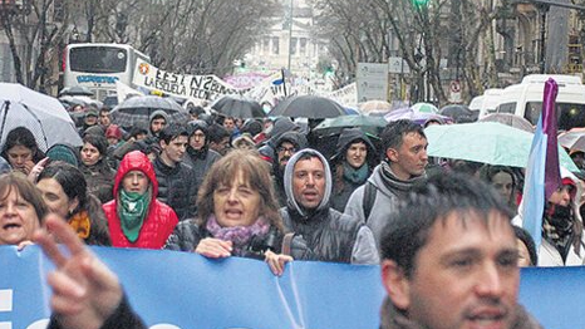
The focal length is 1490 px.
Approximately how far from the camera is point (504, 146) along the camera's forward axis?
385 inches

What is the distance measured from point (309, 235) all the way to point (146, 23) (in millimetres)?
64313

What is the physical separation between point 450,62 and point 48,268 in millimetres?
65350

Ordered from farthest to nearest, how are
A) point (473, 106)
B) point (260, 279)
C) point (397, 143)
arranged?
point (473, 106)
point (397, 143)
point (260, 279)

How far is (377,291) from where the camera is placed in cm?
569

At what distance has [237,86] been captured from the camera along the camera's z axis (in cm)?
5494

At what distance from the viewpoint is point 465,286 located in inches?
96.3

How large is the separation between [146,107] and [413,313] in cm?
1800

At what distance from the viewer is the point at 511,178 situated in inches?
375

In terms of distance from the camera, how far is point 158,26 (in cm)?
6044

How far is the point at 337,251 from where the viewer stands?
6452 millimetres

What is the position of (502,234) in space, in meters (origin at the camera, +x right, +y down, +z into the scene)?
(0.35, 0.12, 2.52)

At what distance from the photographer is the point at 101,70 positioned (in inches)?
1949

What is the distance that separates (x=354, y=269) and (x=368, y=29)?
70.4m

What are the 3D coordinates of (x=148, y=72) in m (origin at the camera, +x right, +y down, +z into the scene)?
(-3.68, -2.37, 38.11)

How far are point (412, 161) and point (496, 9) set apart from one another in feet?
164

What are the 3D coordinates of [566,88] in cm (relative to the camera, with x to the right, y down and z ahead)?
(485, -135, 2692)

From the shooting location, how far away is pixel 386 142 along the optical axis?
28.5 feet

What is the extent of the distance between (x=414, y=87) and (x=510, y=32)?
8107 millimetres

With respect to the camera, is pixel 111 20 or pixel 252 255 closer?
pixel 252 255

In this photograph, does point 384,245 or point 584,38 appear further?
point 584,38

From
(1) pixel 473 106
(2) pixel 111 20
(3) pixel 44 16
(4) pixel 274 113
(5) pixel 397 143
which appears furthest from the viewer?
(2) pixel 111 20

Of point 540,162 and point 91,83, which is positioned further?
point 91,83
